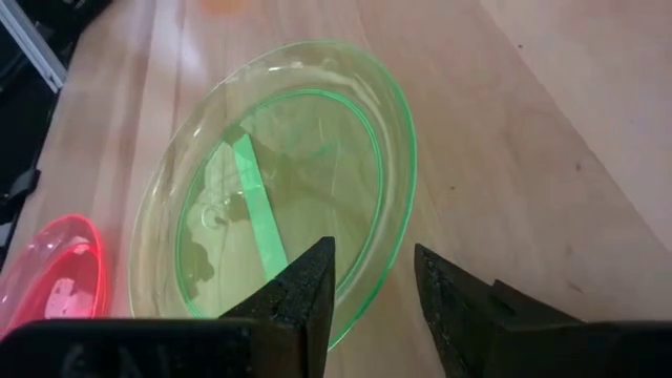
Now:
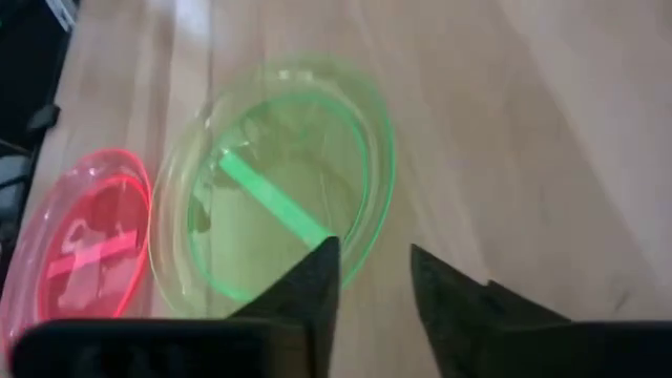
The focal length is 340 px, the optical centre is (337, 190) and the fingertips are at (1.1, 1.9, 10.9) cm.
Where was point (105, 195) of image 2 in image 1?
[62, 272]
